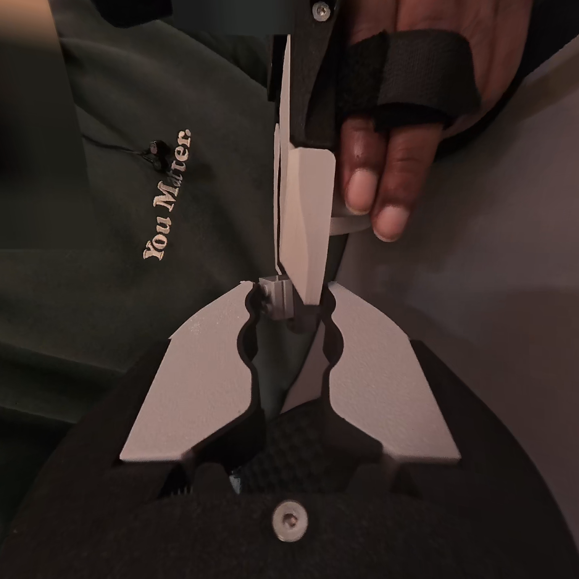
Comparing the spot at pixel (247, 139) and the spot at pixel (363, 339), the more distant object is the spot at pixel (247, 139).
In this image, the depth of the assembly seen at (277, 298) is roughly 12.3 cm.
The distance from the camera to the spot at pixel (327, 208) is 10.8 cm.
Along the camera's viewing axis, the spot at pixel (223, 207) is 26.6 cm out.
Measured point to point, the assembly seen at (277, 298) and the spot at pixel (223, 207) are 16.8 cm apart.
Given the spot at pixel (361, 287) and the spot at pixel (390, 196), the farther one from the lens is the spot at pixel (361, 287).
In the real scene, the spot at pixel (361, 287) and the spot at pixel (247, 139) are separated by 16.1 cm, point to point.
